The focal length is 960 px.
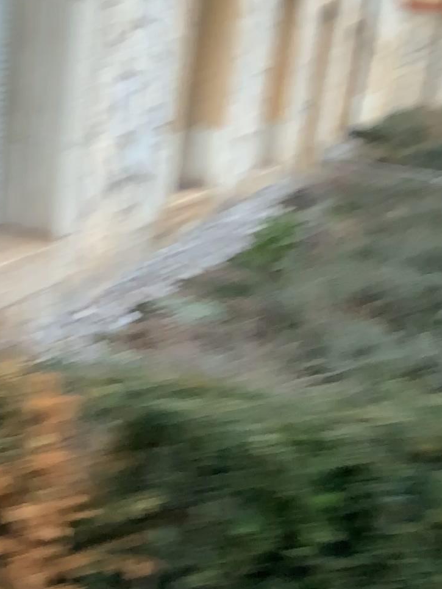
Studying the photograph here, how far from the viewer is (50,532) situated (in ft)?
5.58

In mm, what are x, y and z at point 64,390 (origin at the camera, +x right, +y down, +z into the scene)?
(-279, 173, 1705)

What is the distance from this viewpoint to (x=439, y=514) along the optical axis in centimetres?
157

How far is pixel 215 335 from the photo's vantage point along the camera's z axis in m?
3.89

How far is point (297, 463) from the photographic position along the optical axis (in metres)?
1.53

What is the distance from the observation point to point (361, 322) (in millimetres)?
4219

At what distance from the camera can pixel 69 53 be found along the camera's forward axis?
14.8 ft

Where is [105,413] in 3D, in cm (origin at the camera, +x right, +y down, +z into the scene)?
(-21, 22, 172)

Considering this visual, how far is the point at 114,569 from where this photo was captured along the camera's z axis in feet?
5.82

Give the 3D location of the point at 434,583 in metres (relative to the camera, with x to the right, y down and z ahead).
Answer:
(0.36, 0.48, 1.59)

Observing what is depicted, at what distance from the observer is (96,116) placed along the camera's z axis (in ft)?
15.1

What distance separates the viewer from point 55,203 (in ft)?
15.2
